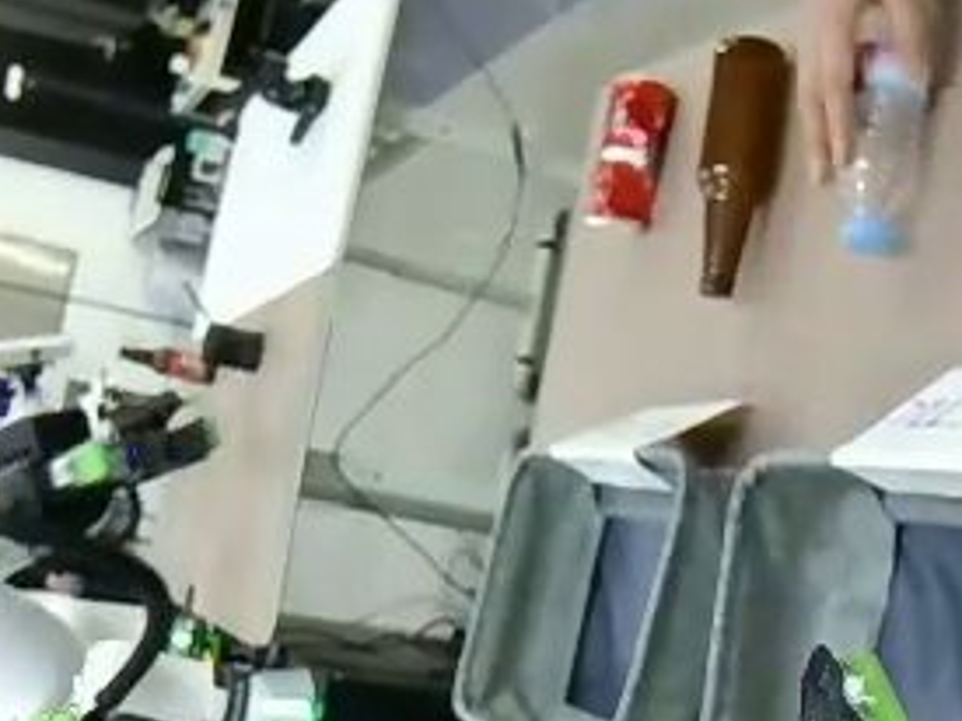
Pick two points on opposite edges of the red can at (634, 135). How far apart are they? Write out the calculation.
Real span ≈ 12.4 cm
Endpoints: (617, 220), (646, 80)
Span in pixels = √((646 - 617)² + (220 - 80)²) = 143 px
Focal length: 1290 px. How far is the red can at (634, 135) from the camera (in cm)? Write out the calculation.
Depth = focal length × real span / span in pixels = 1290 × 12.4 / 143 = 111.9 cm
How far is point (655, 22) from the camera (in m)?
3.09
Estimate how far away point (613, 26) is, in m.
3.33
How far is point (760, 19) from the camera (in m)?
2.63
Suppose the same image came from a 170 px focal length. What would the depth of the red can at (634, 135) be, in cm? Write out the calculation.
Depth = focal length × real span / span in pixels = 170 × 12.4 / 143 = 14.7 cm
